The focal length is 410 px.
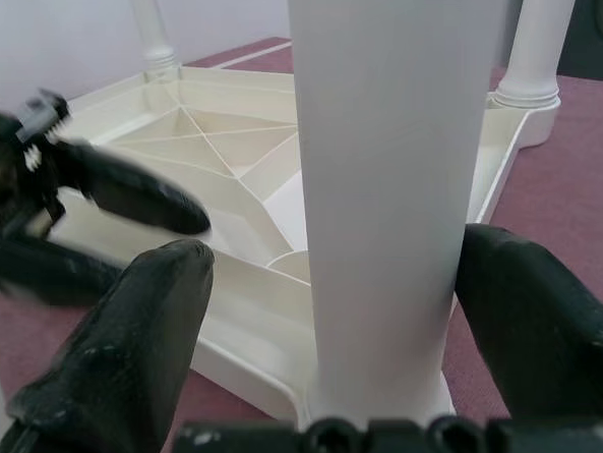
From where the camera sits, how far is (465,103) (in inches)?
2.82

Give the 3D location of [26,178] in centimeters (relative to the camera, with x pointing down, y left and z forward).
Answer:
(-2.0, 11.5, 16.9)

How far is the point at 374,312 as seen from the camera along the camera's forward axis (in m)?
0.09

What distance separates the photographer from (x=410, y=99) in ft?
0.22

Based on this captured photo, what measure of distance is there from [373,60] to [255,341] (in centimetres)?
14.2

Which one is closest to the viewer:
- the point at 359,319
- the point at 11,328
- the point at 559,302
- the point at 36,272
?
the point at 559,302

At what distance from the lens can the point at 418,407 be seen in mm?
107

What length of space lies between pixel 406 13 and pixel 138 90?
47.2cm

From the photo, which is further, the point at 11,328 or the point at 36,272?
the point at 11,328

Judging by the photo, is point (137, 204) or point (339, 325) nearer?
point (339, 325)

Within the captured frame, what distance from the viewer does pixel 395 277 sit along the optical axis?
0.277 ft

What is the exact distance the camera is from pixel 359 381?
0.10 metres

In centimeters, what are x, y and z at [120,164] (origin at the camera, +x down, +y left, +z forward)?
(-2.7, 7.7, 17.3)

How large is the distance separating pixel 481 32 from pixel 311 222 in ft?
0.15

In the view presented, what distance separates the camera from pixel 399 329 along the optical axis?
9.1 centimetres

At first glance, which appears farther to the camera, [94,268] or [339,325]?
[94,268]

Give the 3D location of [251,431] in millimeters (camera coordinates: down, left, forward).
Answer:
(25, 6, 51)

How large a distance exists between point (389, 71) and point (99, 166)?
141 mm

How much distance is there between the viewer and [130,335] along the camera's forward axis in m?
0.06

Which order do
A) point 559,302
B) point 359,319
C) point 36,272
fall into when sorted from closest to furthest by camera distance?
point 559,302
point 359,319
point 36,272

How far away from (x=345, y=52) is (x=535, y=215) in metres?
0.26

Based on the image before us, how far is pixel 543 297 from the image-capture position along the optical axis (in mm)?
68

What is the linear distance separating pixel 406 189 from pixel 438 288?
0.089ft
